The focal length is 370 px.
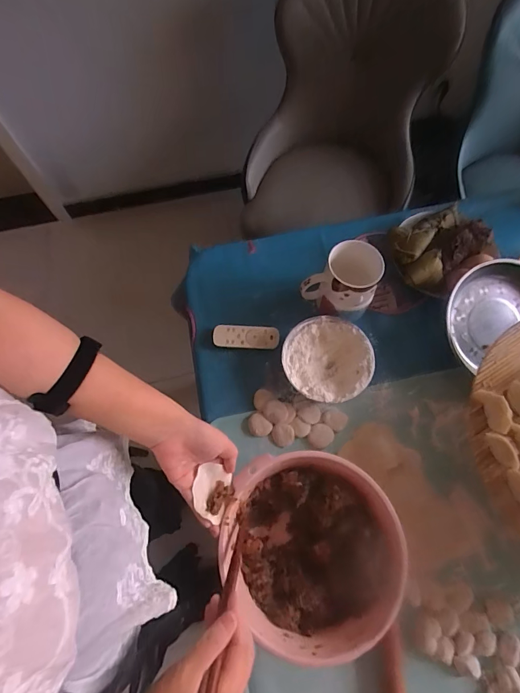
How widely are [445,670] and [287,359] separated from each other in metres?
0.438

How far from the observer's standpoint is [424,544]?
1.719 ft

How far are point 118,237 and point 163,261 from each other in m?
0.227

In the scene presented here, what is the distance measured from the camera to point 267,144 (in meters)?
1.007

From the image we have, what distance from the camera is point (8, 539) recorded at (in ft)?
0.689

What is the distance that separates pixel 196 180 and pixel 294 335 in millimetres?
1080

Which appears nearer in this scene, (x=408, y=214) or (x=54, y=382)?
(x=54, y=382)

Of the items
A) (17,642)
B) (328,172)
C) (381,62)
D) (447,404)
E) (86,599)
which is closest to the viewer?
(17,642)

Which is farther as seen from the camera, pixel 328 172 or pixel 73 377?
pixel 328 172

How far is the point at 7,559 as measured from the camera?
203 mm

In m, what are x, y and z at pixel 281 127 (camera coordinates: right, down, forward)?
(0.057, -0.595, 0.980)

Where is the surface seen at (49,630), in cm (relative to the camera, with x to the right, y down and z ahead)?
(-11.9, 16.1, 21.8)

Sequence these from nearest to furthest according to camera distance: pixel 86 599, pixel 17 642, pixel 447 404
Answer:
pixel 17 642 → pixel 86 599 → pixel 447 404

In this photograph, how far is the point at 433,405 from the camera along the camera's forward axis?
58.7 cm

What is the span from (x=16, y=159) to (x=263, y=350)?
4.479ft

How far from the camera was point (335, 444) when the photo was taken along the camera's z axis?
570 mm

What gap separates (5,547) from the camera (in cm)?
20.5

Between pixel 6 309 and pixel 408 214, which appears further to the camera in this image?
pixel 408 214

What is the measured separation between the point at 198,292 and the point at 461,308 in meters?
0.440

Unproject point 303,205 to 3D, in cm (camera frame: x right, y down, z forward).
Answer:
(14.1, -46.4, 119.2)

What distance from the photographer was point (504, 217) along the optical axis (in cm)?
73.6

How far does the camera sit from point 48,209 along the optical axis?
1.557 m

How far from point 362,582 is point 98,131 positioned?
1287 mm
